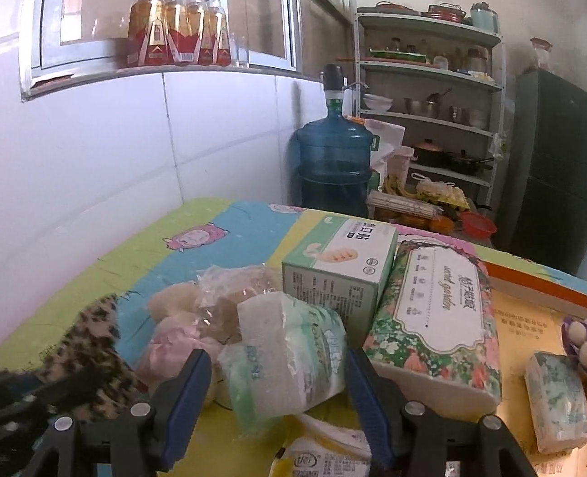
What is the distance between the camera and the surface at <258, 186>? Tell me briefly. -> The distance between the lens and the surface at <258, 186> is 786 millimetres.
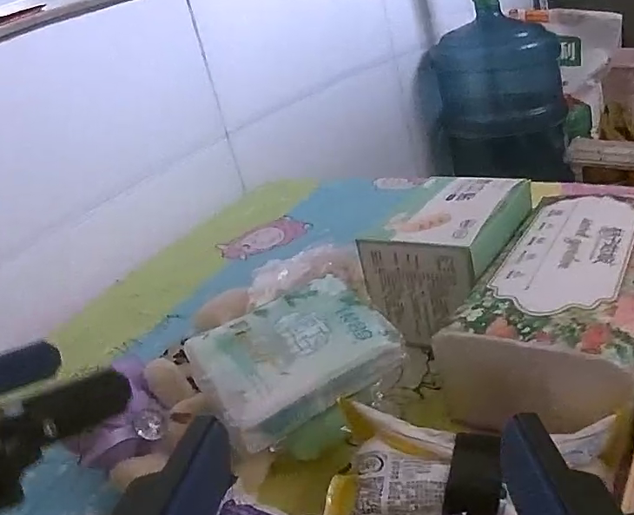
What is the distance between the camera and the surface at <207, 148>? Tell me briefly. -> The distance between the lens and the surface at <207, 148> is 607 millimetres.
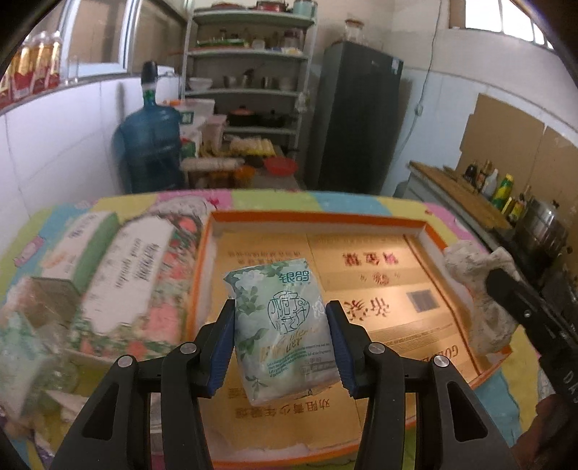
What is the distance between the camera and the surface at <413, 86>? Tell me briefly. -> The distance between the lens and the surface at <413, 86> is 1332 millimetres.
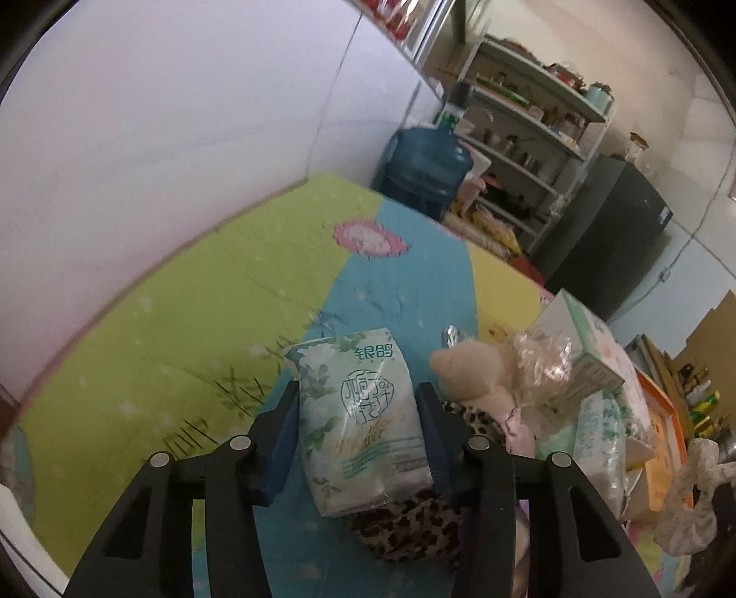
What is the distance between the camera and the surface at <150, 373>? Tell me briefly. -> The distance between the lens and the surface at <150, 373> is 118 millimetres.
